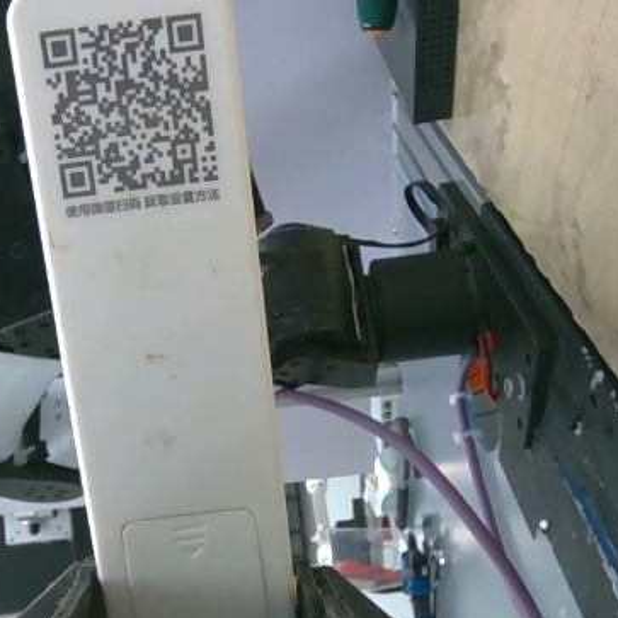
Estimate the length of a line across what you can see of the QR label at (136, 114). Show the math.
Physical size ≈ 2.5 cm
Endpoints: (52, 125), (209, 105)
Apparent size = √((209 - 52)² + (125 - 105)²) = 158 px
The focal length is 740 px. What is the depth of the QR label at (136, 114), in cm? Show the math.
Depth = focal length × physical size / apparent size = 740 × 2.5 / 158 = 11.7 cm
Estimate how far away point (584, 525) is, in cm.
32.5
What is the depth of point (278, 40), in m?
0.613
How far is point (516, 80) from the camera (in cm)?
35.5
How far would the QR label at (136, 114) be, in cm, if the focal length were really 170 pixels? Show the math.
Depth = focal length × physical size / apparent size = 170 × 2.5 / 158 = 2.7 cm
